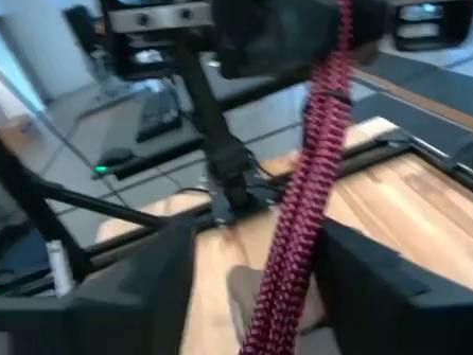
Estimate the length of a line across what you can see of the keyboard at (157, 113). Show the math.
Real span: about 14.8 cm
Endpoints: (139, 121), (177, 106)
Span in the image = sqrt((177 - 139)^2 + (121 - 106)^2) = 41 px
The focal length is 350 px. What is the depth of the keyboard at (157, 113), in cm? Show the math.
Depth = focal length * real span / span in the image = 350 * 14.8 / 41 = 126.3 cm
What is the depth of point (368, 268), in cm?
7.1
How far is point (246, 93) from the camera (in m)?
0.956
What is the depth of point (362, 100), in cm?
290.0
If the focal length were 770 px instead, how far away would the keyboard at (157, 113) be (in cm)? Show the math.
Depth = focal length * real span / span in the image = 770 * 14.8 / 41 = 278.0 cm
